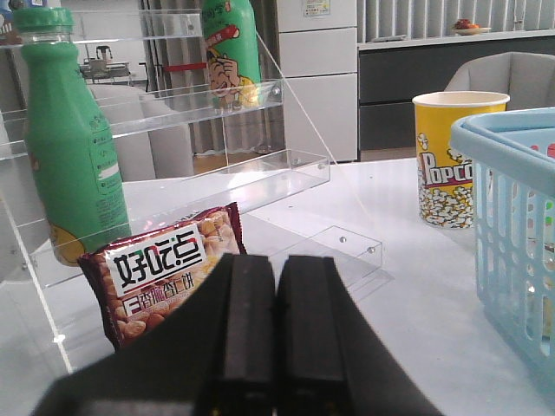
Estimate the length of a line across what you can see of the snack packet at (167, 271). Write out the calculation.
Actual size ≈ 13.1 cm
Endpoints: (99, 302), (241, 239)
Size in pixels = √((241 - 99)² + (302 - 239)²) = 155 px
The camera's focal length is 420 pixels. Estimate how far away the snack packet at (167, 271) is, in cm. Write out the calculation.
Depth = focal length · actual size / size in pixels = 420 · 13.1 / 155 = 35.5 cm
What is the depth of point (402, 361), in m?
0.37
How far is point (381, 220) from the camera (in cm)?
64.6
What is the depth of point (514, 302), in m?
0.36
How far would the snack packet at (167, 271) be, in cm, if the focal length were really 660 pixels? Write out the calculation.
Depth = focal length · actual size / size in pixels = 660 · 13.1 / 155 = 55.8 cm
